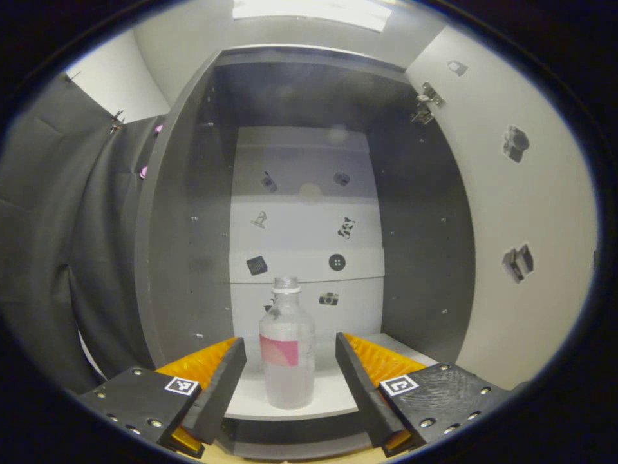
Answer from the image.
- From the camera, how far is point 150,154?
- 70.0 centimetres.
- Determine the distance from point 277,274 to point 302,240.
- 10.0 centimetres.
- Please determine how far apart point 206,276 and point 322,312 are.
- 27.3 centimetres.
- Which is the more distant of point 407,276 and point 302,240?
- Point 302,240.
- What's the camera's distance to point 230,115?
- 38.6 centimetres.
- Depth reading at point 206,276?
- 27.4 centimetres.
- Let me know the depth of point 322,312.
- 42.9 centimetres.
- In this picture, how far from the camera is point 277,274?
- 43.0 centimetres.
